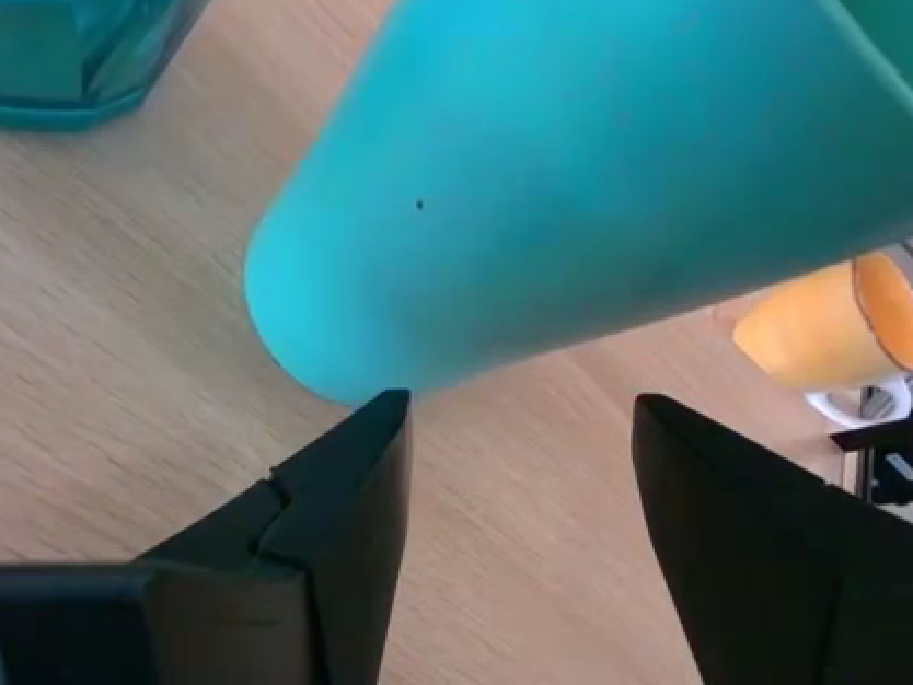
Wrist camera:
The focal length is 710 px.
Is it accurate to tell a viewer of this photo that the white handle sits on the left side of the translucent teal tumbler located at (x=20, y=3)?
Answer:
No
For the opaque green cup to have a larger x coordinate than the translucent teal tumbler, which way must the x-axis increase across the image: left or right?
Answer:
Right
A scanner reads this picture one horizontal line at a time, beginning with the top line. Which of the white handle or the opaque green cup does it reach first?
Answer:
The opaque green cup
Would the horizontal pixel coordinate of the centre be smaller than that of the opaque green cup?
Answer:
Yes
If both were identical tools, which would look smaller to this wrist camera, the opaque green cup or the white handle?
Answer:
The white handle
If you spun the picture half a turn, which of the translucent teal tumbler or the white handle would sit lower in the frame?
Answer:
The translucent teal tumbler
